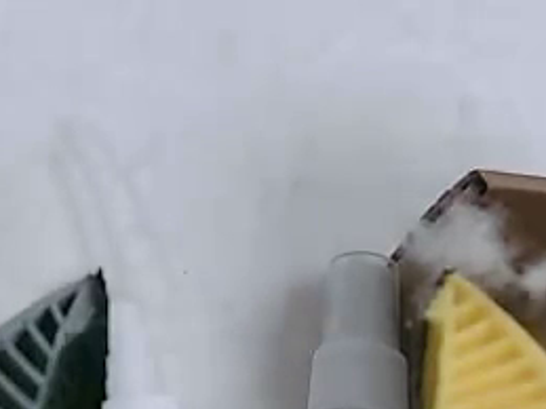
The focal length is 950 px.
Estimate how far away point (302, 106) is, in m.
0.266
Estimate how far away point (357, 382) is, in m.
0.198
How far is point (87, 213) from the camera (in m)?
0.232
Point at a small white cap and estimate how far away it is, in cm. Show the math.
Position in the image: (359, 374)
Edge pixels: (319, 348), (397, 348)
Size in the image = 397 - 319 = 78 px
Actual size ≈ 1.6 cm
Distance = focal length * actual size / size in the image = 950 * 1.6 / 78 = 19.5 cm
